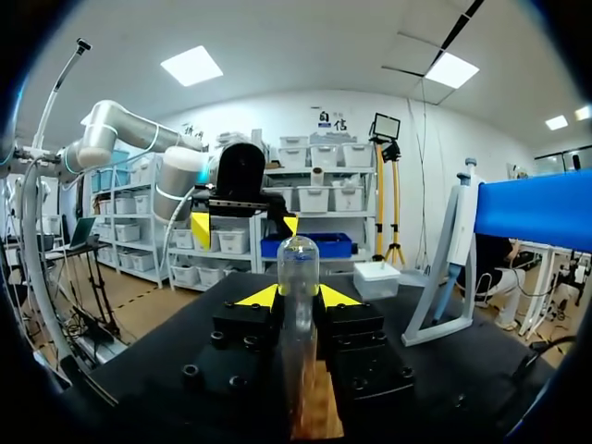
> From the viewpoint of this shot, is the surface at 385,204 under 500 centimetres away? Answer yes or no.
Yes.
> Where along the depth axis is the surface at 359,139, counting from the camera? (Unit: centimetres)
224.7 centimetres.
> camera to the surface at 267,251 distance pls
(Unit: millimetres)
1790 millimetres.
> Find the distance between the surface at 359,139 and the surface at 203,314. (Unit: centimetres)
242.9 centimetres.
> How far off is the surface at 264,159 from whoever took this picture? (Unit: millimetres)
273 millimetres.
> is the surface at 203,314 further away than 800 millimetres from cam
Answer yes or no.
No.
